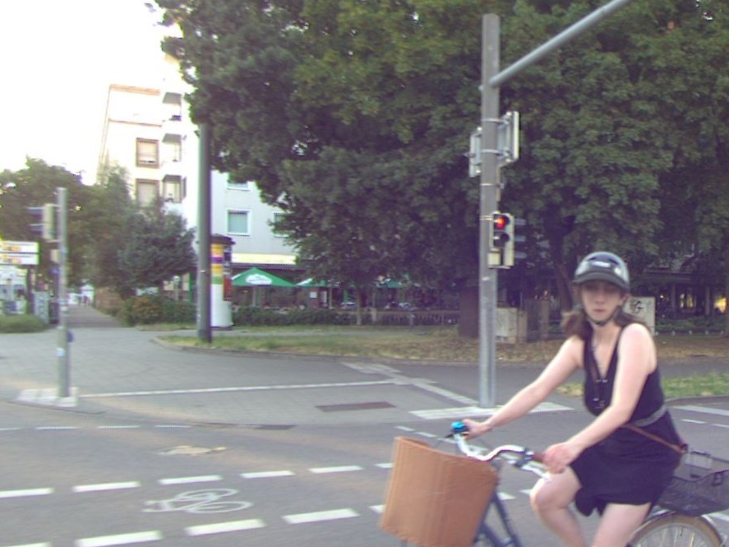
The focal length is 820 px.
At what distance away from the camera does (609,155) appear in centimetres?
1664

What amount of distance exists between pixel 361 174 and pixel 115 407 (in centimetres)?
732

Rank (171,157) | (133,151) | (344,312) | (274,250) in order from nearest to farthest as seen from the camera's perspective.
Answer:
1. (344,312)
2. (274,250)
3. (171,157)
4. (133,151)

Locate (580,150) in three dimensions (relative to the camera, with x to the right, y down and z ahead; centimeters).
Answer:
(447, -247, 1656)

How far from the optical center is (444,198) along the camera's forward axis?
1870cm

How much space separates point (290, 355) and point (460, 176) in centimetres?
663

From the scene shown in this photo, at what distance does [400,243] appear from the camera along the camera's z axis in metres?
24.3

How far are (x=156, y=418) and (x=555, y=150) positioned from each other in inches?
366

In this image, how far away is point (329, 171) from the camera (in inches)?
750

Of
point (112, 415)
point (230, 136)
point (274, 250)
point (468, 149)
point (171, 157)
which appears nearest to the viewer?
point (112, 415)

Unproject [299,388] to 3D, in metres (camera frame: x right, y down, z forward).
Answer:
(-1.17, 2.08, 15.71)

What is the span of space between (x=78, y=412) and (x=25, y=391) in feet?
10.1

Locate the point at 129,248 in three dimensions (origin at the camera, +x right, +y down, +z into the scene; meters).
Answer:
(-11.32, -1.11, 43.21)

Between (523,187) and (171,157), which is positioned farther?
(171,157)

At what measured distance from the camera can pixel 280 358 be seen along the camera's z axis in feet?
69.7

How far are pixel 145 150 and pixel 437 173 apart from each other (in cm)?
6152

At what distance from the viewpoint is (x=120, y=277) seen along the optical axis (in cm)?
5055

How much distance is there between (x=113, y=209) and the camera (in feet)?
180

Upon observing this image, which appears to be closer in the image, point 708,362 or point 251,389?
point 251,389

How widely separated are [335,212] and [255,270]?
28239 millimetres

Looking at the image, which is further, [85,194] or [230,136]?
[85,194]

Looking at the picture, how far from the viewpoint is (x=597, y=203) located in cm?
1722

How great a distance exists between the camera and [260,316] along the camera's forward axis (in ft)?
142
